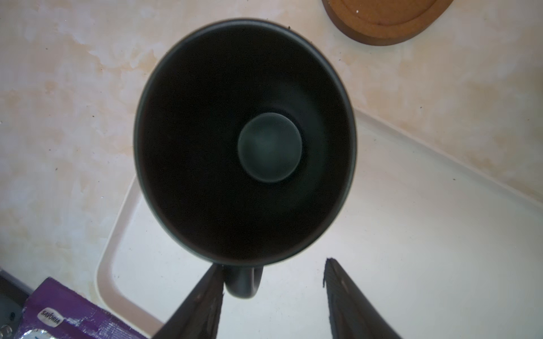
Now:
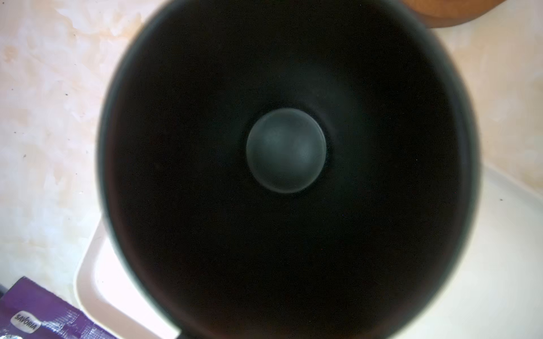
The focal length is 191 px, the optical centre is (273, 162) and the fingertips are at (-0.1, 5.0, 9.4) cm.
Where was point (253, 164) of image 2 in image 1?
[243, 160]
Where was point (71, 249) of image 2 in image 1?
[92, 249]
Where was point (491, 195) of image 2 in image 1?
[446, 177]
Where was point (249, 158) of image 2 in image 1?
[240, 155]
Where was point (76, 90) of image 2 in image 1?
[101, 112]
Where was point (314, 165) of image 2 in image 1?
[293, 158]
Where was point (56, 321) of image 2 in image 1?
[76, 316]
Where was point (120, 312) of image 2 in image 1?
[134, 304]
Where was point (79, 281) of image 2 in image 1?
[99, 276]
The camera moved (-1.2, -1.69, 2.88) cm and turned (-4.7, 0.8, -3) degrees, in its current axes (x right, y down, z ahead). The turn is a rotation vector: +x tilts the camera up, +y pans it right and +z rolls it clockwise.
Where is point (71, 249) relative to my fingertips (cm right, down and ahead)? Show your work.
Same point in image 1: (92, 249)
Lens distortion: small
Corrected for the turn = (92, 249) rotated by (4.7, -0.8, 3) degrees = (89, 222)
Parallax in y = 222 - 249 = -27 px
Pixels from centre = 222 - 162 = 60 px
Depth = (focal length · move down - pixels from centre · move ahead) / parallax = (191 · (-1.69) - 60 · 2.88) / (-27) = (-322.79 - 172.8) / (-27) = -495.59 / (-27) = 18.4 cm
Right of the camera ≈ -19.6 cm
Down from the camera ≈ 7.9 cm
From the fingertips = (right, down, depth) - fingertips = (-19.6, 7.9, 18.4) - (-0.1, 5.0, 9.4) = (-19.5, 2.9, 9.0) cm
Between the fingers? no
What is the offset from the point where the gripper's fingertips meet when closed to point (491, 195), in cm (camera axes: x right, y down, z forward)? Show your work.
Same point in image 1: (446, 177)
Lens distortion: small
Corrected for the turn = (446, 177) rotated by (4.7, -0.8, 3) degrees = (440, 170)
Parallax in x = 440 - 491 = -51 px
Pixels from centre = 440 - 273 = 167 px
Depth = (focal length · move right - pixels from centre · move ahead) / parallax = (191 · (-1.2) - 167 · 2.88) / (-51) = (-229.2 - 480.96) / (-51) = -710.16 / (-51) = 13.9 cm
Right of the camera = (x - centre x) · depth / focal length = (491 - 273) · 13.9 / 191 = 15.9 cm
Down from the camera = (y - centre y) · depth / focal length = (195 - 162) · 13.9 / 191 = 2.4 cm
From the fingertips = (right, down, depth) - fingertips = (15.9, 2.4, 13.9) - (-0.1, 5.0, 9.4) = (16.0, -2.6, 4.5) cm
Between the fingers? no
